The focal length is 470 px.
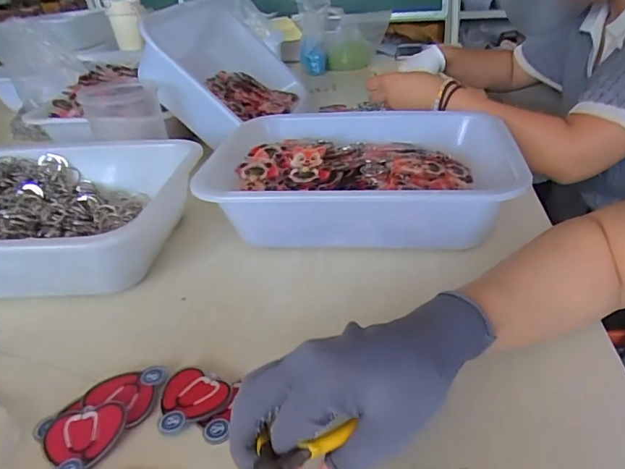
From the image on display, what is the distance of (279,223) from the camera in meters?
0.465

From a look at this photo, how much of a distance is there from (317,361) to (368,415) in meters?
0.037

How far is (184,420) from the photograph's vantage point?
328mm

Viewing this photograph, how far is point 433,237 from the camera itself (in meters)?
0.459

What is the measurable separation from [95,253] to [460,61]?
0.757 meters

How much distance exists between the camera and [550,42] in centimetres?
85.2

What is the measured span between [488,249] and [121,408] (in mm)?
344

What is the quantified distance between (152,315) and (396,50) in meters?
1.162

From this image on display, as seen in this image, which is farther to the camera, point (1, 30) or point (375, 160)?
point (1, 30)

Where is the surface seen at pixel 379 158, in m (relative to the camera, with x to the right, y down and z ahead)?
(0.079, -0.089, 0.548)

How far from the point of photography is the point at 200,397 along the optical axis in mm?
342

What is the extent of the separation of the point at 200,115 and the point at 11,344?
0.375 metres

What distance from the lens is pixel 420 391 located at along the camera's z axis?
0.243 m

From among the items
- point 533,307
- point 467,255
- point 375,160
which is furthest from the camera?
point 375,160

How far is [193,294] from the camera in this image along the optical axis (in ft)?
1.510

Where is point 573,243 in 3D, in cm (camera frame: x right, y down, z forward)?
(18.8, 0.6, 32.6)

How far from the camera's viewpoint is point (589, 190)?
728 millimetres

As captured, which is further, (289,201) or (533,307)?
(289,201)

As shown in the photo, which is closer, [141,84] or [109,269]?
[109,269]

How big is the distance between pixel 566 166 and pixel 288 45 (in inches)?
35.00

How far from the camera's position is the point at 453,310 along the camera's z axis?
270 mm

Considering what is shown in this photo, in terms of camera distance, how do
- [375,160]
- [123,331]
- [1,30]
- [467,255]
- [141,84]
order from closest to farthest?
[123,331] < [467,255] < [375,160] < [141,84] < [1,30]

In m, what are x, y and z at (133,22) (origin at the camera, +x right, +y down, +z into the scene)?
(-0.426, -0.508, 1.169)
